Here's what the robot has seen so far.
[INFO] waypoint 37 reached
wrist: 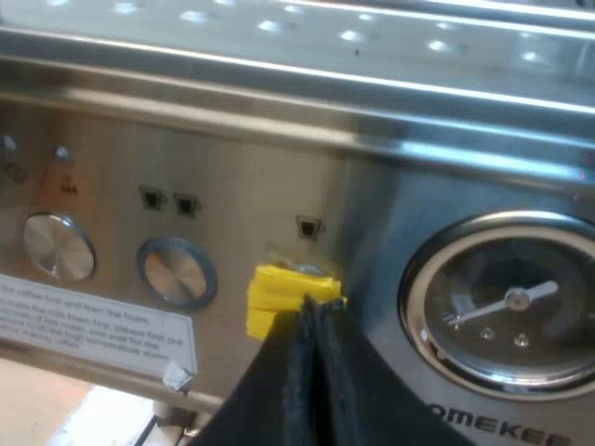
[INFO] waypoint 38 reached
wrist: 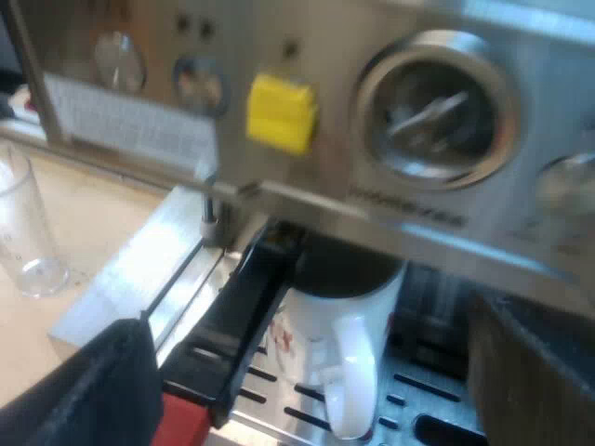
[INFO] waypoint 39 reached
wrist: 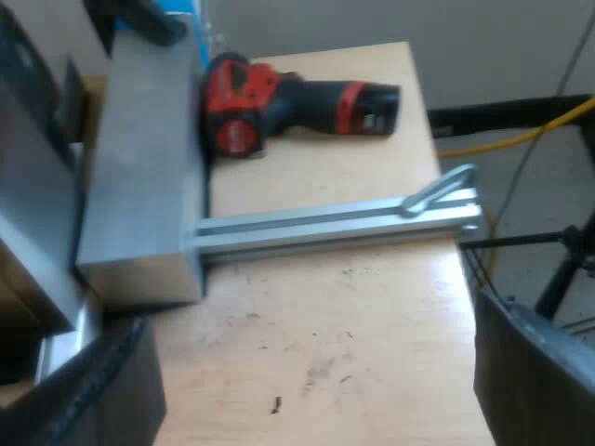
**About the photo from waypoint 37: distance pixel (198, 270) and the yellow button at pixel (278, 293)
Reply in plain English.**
The actual distance between pixel (198, 270) and the yellow button at pixel (278, 293) is close to 2.2 cm.

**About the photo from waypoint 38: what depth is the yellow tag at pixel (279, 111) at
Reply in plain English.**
The yellow tag at pixel (279, 111) is at a depth of 16.5 cm.

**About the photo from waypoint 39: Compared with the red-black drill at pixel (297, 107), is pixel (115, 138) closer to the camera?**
yes

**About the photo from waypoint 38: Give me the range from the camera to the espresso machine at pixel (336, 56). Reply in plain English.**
From where the picture was taken, the espresso machine at pixel (336, 56) is about 15.0 cm away.

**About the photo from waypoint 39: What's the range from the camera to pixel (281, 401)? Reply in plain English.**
The photo places pixel (281, 401) at a depth of 43.4 cm.

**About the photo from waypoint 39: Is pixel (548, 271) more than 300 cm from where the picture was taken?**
no

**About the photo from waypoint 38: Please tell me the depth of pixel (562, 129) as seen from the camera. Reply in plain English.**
Looking through the camera, pixel (562, 129) is about 14.4 cm away.

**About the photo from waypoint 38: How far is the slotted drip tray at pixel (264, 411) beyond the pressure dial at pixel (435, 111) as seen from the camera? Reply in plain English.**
Behind the pressure dial at pixel (435, 111), at a greater camera distance, sits the slotted drip tray at pixel (264, 411), by 18.7 cm.

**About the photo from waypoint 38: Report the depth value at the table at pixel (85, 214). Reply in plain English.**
The table at pixel (85, 214) appears at a camera distance of 51.9 cm.

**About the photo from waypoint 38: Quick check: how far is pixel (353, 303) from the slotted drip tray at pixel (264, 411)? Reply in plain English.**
Between pixel (353, 303) and the slotted drip tray at pixel (264, 411), the distance is 10.6 cm.

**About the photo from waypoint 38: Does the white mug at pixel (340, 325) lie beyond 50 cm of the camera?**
no

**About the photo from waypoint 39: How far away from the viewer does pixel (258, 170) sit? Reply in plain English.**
The camera is separated from pixel (258, 170) by 56.5 cm.

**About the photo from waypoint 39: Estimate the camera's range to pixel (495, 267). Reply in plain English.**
The estimated depth of pixel (495, 267) from the camera is 137.2 cm.

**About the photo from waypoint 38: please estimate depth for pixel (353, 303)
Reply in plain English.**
Pixel (353, 303) lies at roughly 27.6 cm from the camera.

